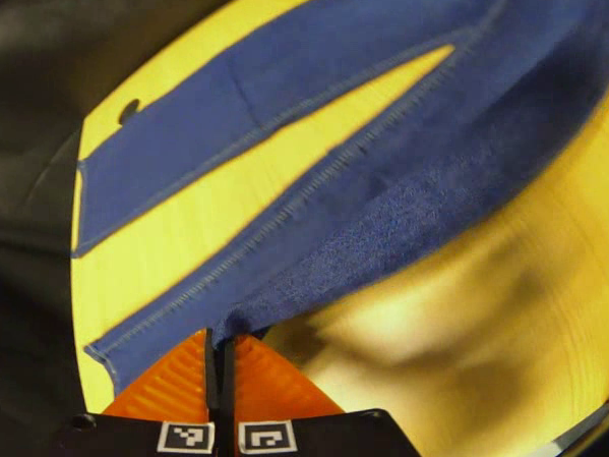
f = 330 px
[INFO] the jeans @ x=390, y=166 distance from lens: 232 millimeters
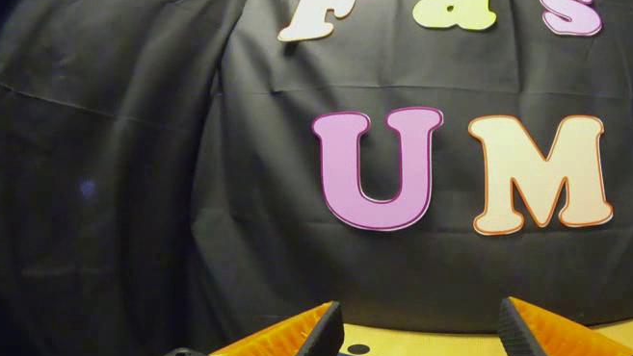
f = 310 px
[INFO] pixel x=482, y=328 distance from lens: 612 millimeters
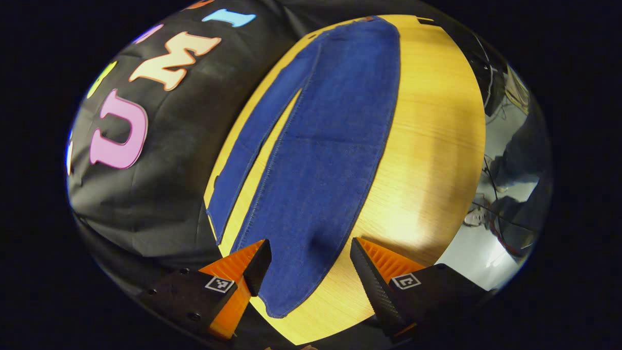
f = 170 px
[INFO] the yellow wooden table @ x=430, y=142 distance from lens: 131 millimeters
